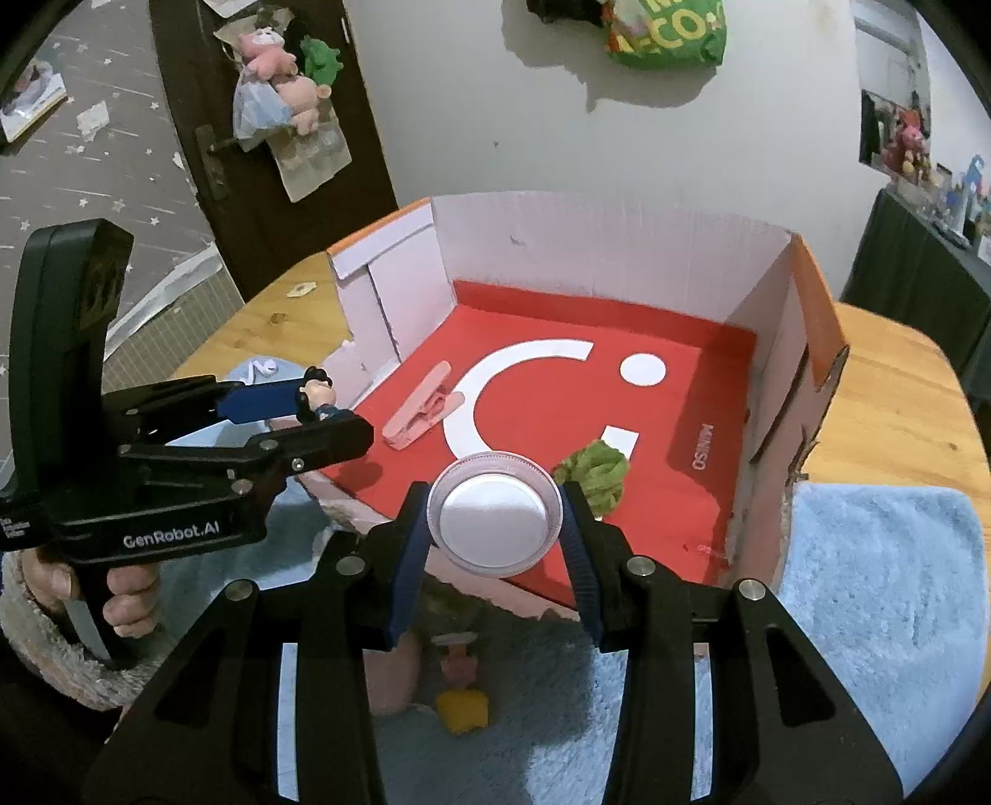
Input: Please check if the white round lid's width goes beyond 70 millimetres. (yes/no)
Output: no
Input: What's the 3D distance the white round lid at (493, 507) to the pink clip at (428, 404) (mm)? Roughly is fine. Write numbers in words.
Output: one hundred thirty-four millimetres
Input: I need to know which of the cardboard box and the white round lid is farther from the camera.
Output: the cardboard box
